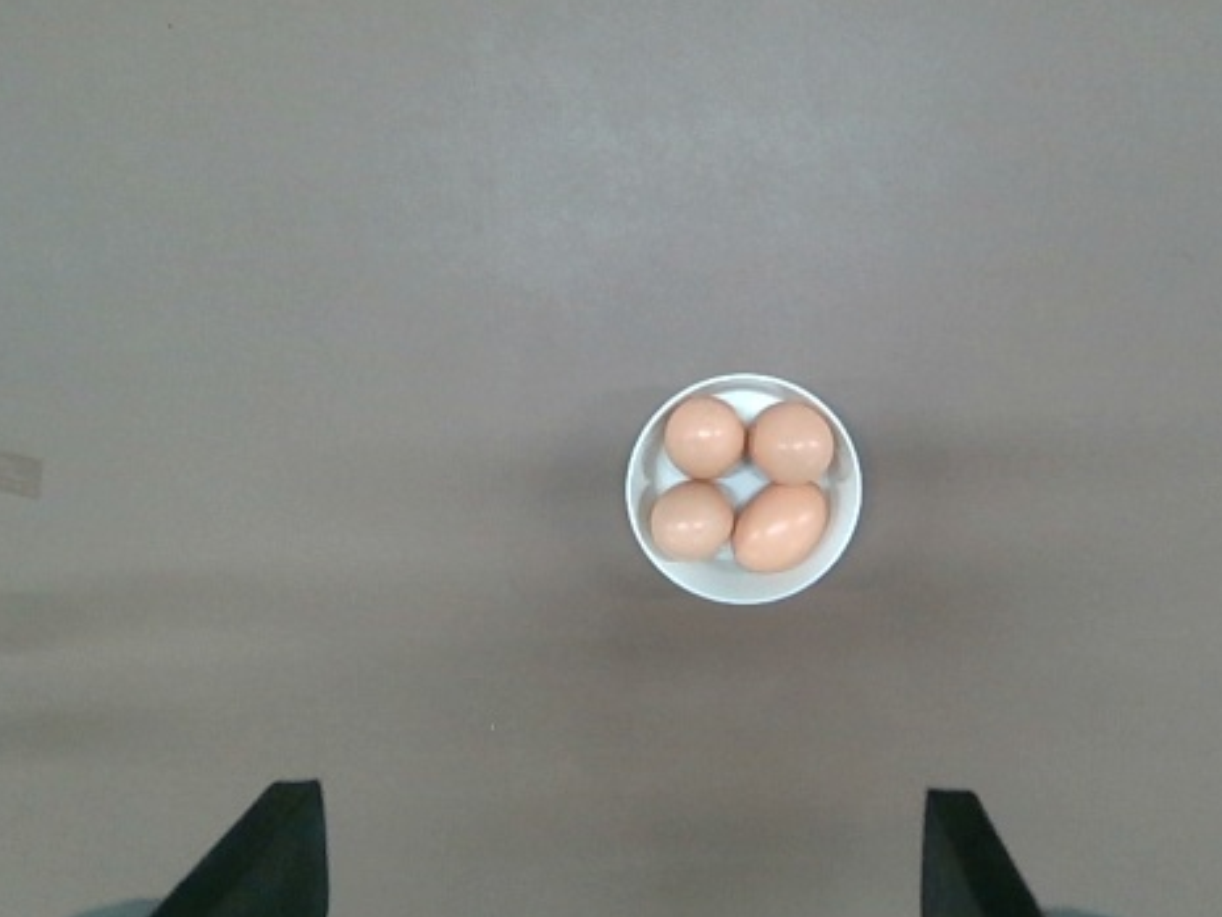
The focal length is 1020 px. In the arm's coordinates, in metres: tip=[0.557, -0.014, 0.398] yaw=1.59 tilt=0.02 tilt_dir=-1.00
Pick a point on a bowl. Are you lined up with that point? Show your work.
Bowl: at (721, 579)
Going straight down, the gripper lands at: (685, 469)
Gap right in the picture ~ 0.018 m
Gap up in the picture ~ -0.060 m
Picture right, in the arm's axes = (cos(yaw), sin(yaw)) = (cos(1.59), sin(1.59)) = (-0.019, 1.000)
Picture up, in the arm's axes = (-sin(yaw), cos(yaw)) = (-1.000, -0.019)
Move = gap right * picture right + gap up * picture up = 0.018 * (-0.019, 1.000) + (-0.060) * (-1.000, -0.019) = (0.060, 0.019) m
Goal = tip + move = (0.557, -0.014) + (0.060, 0.019) = (0.617, 0.005) m
Distance to move = sqrt(0.060**2 + 0.019**2) = 0.063 m
Lined up (within 0.02 m)? 0.063 >= 0.02, so no
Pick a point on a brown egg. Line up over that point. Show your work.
Brown egg: at (779, 529)
Going straight down, the gripper lands at: (685, 469)
Gap right in the picture ~ 0.046 m
Gap up in the picture ~ -0.030 m
Picture right, in the arm's axes = (cos(yaw), sin(yaw)) = (cos(1.59), sin(1.59)) = (-0.019, 1.000)
Picture up, in the arm's axes = (-sin(yaw), cos(yaw)) = (-1.000, -0.019)
Move = gap right * picture right + gap up * picture up = 0.046 * (-0.019, 1.000) + (-0.030) * (-1.000, -0.019) = (0.029, 0.047) m
Goal = tip + move = (0.557, -0.014) + (0.029, 0.047) = (0.586, 0.033) m
Distance to move = sqrt(0.029**2 + 0.047**2) = 0.055 m
Lined up to begin with (within 0.02 m)? 0.055 >= 0.02, so no
